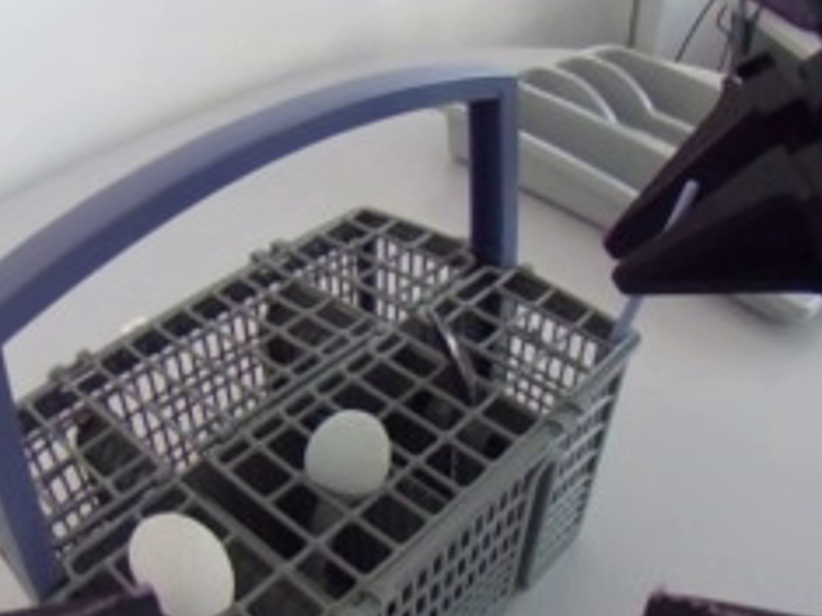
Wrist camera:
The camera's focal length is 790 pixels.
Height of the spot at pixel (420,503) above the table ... 11.3 cm
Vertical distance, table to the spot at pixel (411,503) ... 11.3 cm
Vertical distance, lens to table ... 29.8 cm
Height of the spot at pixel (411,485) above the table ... 11.5 cm
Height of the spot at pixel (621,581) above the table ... 0.0 cm
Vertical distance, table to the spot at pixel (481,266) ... 12.1 cm
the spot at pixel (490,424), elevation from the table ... 11.6 cm
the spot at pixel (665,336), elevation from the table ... 0.0 cm
